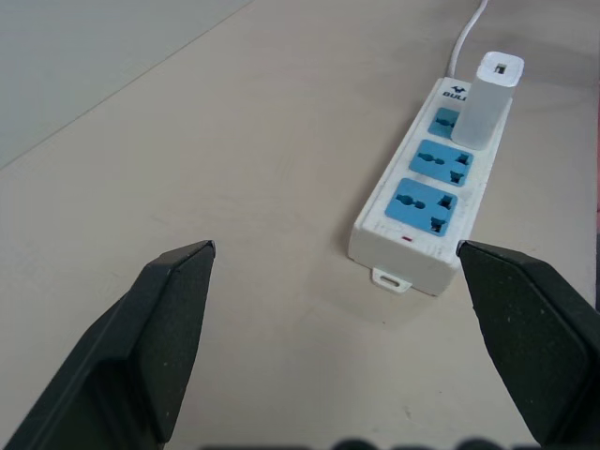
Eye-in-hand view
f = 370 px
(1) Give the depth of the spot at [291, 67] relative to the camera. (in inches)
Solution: Estimated at 13.6 inches.
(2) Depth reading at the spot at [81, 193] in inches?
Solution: Estimated at 9.7 inches.
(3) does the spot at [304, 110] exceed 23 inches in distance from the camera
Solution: No
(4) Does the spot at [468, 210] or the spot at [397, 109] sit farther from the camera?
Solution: My answer is the spot at [397, 109].
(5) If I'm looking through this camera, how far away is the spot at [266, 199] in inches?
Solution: Looks like 9.7 inches.
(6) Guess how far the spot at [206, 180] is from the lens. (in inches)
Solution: That's 10.1 inches.
